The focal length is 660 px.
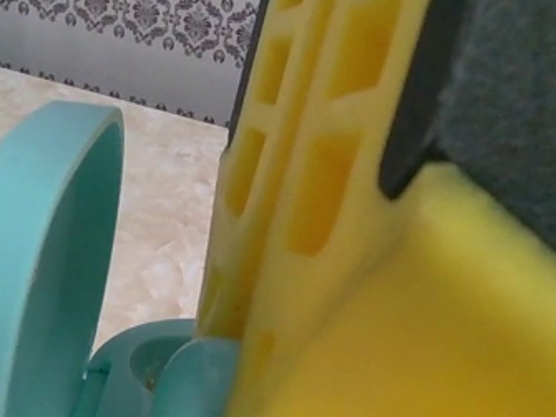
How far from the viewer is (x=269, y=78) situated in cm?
8.0

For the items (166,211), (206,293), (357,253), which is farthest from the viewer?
(166,211)

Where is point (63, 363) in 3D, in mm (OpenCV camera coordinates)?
(-29, 21, 84)

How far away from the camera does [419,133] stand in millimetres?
40

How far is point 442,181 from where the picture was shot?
39 millimetres

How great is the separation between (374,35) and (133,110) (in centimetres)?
64.8

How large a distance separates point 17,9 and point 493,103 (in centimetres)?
81.4

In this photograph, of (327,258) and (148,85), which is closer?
(327,258)

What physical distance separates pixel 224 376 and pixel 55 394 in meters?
0.03

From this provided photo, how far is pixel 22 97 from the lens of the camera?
2.155ft

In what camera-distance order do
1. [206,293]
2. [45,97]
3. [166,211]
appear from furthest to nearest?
[45,97] → [166,211] → [206,293]

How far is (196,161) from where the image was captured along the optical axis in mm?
610

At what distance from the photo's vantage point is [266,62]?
0.267 ft

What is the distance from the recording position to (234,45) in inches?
28.31

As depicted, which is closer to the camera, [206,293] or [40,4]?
[206,293]

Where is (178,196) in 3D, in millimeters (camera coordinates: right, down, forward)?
(-85, -9, 555)

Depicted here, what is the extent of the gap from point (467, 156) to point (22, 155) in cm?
4.1

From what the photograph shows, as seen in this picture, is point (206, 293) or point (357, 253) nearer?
point (357, 253)

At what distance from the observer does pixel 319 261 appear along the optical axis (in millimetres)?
50

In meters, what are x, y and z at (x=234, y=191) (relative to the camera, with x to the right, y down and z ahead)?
(-0.005, -0.002, 0.081)

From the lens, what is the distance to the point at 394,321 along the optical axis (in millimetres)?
44
